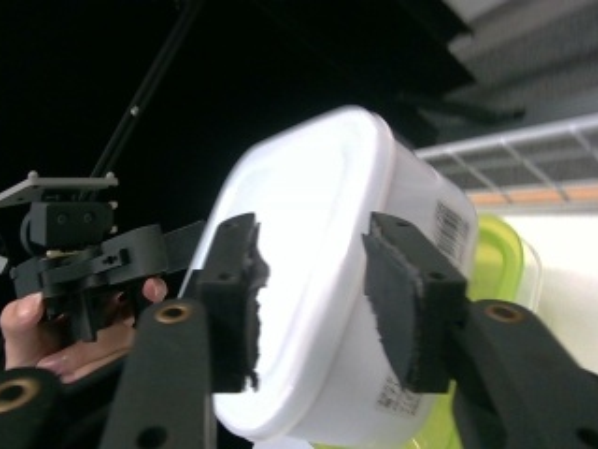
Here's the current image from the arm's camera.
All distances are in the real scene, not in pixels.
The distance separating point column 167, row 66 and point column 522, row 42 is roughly 41.5 inches.
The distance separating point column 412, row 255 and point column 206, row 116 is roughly 46.0 inches.
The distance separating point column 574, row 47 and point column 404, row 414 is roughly 51.0 inches.
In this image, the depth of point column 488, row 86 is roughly 50.3 inches.
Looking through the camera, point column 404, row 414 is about 5.1 inches away.
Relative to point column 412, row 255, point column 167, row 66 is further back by 40.1 inches.
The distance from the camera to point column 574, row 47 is 43.1 inches.
